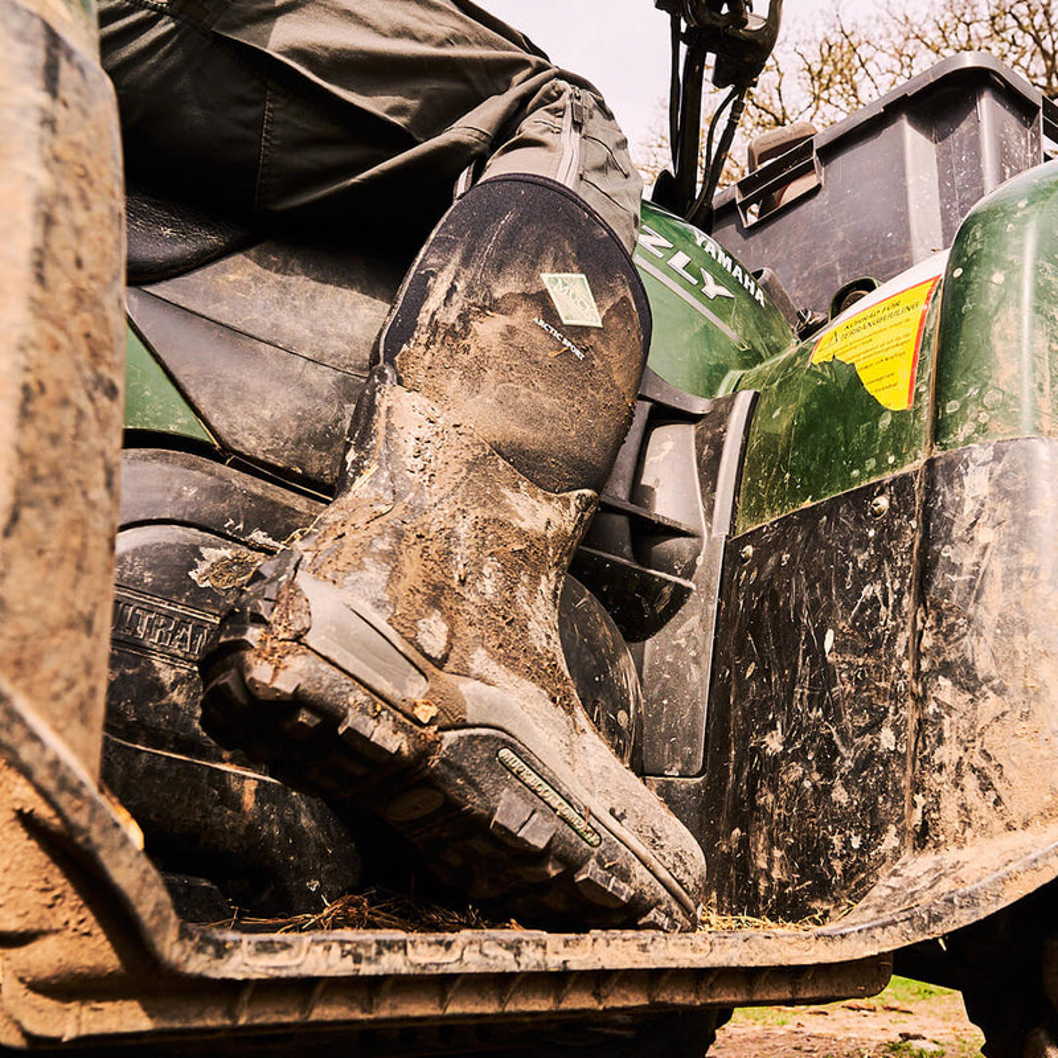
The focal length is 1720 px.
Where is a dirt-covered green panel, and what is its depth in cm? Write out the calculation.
Pixel: (843, 401)
Edge pixels: (737, 530), (943, 258)
Span in the image = sqrt((943 - 737)^2 + (530 - 258)^2) = 341 px
Physical span ≈ 24.7 cm
Distance = focal length * physical span / span in the image = 1720 * 24.7 / 341 = 124.6 cm
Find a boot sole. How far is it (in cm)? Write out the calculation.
Pixel: (437, 790)
Edge pixels: (206, 667), (687, 929)
Span in the image = sqrt((687 - 206)^2 + (929 - 667)^2) = 548 px
Physical span ≈ 28.8 cm
Distance = focal length * physical span / span in the image = 1720 * 28.8 / 548 = 90.4 cm
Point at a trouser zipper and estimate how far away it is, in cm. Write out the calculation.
Pixel: (571, 139)
Edge pixels: (568, 187), (575, 86)
Span in the image = sqrt((575 - 568)^2 + (187 - 86)^2) = 101 px
Physical span ≈ 6.9 cm
Distance = focal length * physical span / span in the image = 1720 * 6.9 / 101 = 117.5 cm
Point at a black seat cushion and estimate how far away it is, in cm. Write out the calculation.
Pixel: (175, 237)
Edge pixels: (128, 236), (253, 237)
Span in the image = sqrt((253 - 128)^2 + (237 - 236)^2) = 125 px
Physical span ≈ 8.0 cm
Distance = focal length * physical span / span in the image = 1720 * 8.0 / 125 = 110.1 cm
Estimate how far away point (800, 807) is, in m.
1.131
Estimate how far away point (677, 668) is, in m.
1.255
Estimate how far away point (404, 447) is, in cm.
99.1
